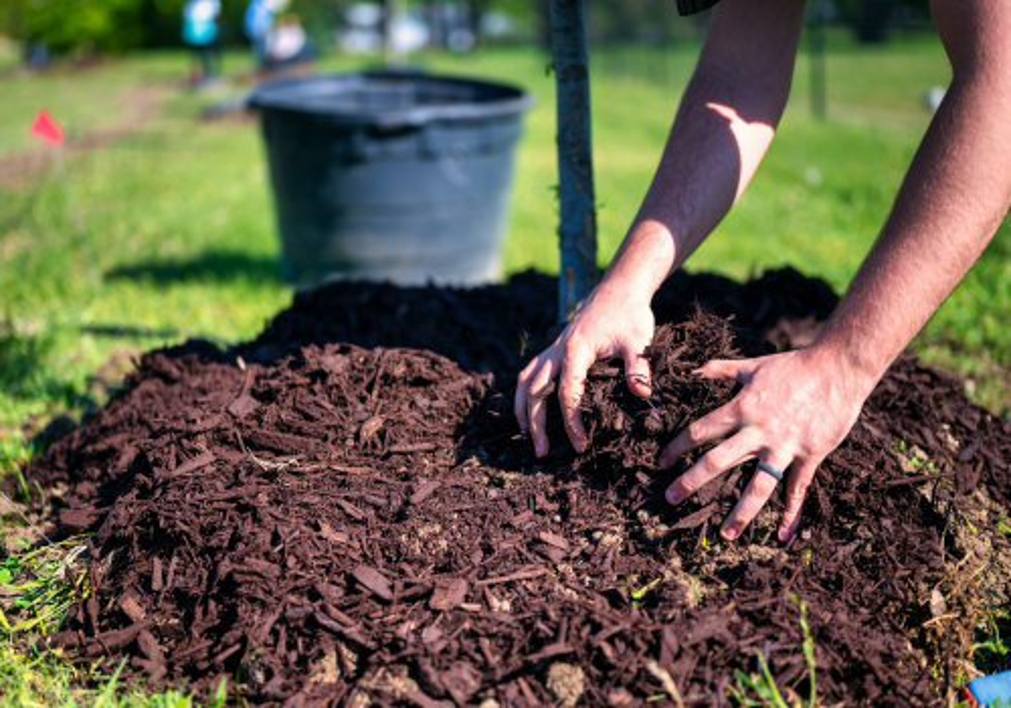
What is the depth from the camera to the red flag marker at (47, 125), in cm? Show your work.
Opposite edges: (32, 121), (64, 139)
True size across the line of sight ≈ 24.6 cm
Size in pixels = √((64 − 32)² + (139 − 121)²) = 37 px
Focal length ≈ 790 px
Distance from the camera = focal length × true size / size in pixels = 790 × 24.6 / 37 = 525.2 cm
